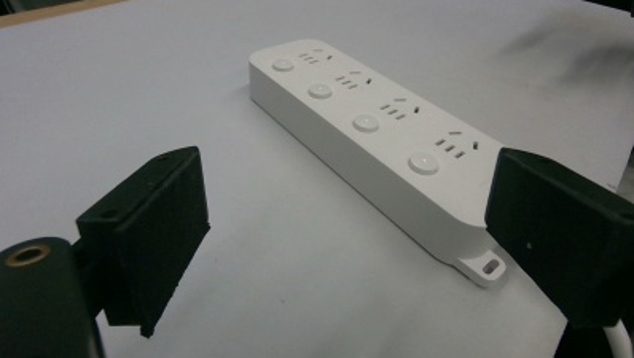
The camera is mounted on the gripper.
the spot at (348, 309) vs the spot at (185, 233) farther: the spot at (348, 309)
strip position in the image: (379, 134)
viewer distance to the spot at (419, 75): 12 inches
